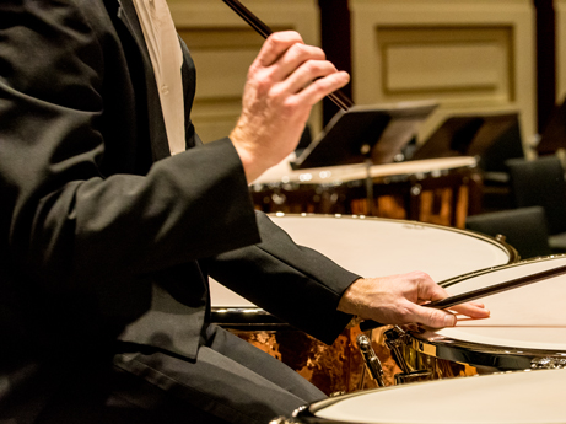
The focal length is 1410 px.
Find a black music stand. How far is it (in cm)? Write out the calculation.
Position in the image: (366, 134)
Edge pixels: (292, 164), (436, 107)
Apparent size = √((436 - 292)² + (164 - 107)²) = 155 px
Actual size ≈ 42.0 cm
Depth = focal length · actual size / apparent size = 1410 · 42.0 / 155 = 382.1 cm
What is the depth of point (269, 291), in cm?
196.2
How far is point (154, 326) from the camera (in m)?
1.72
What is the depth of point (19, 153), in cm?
157.5
